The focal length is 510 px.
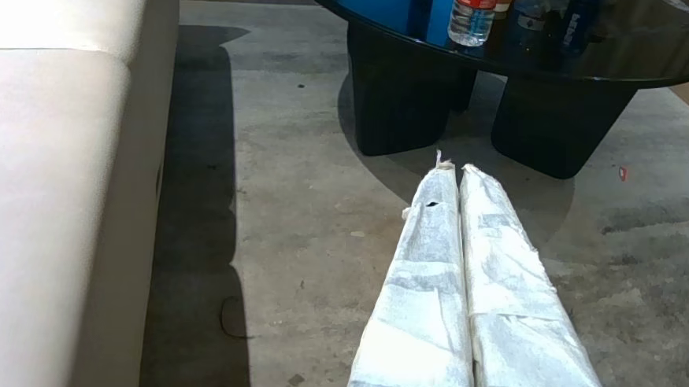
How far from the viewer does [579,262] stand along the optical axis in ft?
3.469

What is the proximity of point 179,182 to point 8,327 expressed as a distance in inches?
32.89

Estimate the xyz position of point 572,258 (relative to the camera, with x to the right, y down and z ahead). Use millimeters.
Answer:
(503, 145, 1064)

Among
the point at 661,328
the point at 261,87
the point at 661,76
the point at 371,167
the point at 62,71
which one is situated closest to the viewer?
the point at 62,71

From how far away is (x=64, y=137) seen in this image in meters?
0.549

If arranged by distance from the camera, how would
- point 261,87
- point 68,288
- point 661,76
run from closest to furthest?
point 68,288, point 661,76, point 261,87

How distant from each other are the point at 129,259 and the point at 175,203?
1.790 feet

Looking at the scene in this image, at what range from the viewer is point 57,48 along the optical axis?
70.4cm

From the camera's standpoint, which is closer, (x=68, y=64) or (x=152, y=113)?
(x=68, y=64)

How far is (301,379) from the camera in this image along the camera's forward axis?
2.713ft

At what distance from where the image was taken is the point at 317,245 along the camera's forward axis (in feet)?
3.482

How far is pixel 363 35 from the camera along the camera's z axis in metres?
1.056

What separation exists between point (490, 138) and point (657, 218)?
47.6 centimetres

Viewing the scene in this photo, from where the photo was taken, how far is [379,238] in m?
1.081

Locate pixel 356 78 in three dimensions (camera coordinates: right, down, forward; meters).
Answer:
(0.030, -0.256, 1.151)

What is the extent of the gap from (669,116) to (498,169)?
2.532 ft

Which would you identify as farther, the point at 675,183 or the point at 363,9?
the point at 675,183

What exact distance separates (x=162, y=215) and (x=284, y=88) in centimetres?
59.8

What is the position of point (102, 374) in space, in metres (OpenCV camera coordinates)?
(-0.204, 0.155, 0.454)

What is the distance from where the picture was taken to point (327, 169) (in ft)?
4.125

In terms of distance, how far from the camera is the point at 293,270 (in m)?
1.006

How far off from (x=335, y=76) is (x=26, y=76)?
1057 mm

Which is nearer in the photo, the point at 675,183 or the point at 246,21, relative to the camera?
the point at 675,183
